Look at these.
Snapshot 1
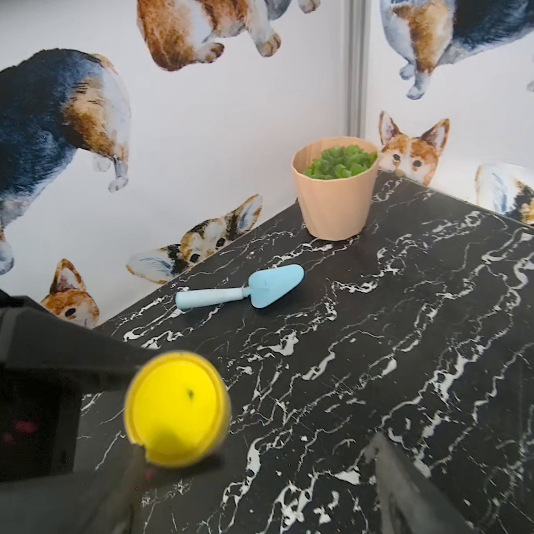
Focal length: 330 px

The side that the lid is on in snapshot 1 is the left.
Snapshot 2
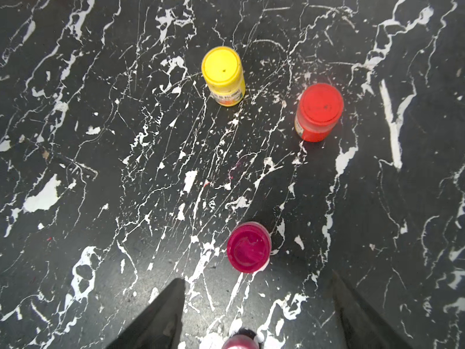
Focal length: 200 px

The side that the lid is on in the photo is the right.
